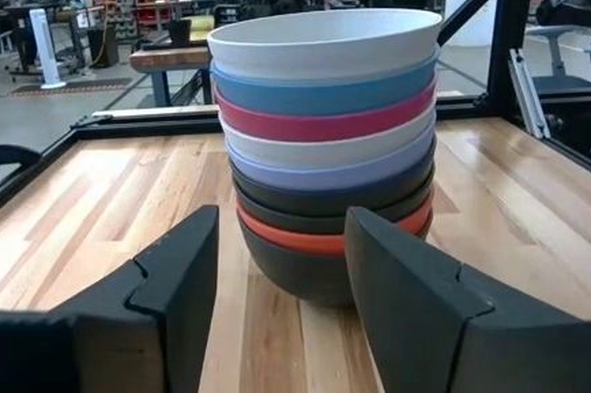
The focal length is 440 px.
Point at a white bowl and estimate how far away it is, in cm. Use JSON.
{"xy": [323, 45], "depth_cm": 23.1}
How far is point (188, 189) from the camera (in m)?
0.57
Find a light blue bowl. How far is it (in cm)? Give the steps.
Position in the image: (290, 98)
Edges: (222, 94), (430, 78)
Span in the image = sqrt((430 - 222)^2 + (94 - 78)^2) = 209 px
Real span ≈ 12.4 cm
Distance from the camera = focal length * real span / span in the image = 440 * 12.4 / 209 = 26.1 cm
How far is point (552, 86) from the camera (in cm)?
211.3
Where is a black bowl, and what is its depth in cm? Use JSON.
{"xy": [308, 203], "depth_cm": 27.3}
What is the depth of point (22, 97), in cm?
524.9
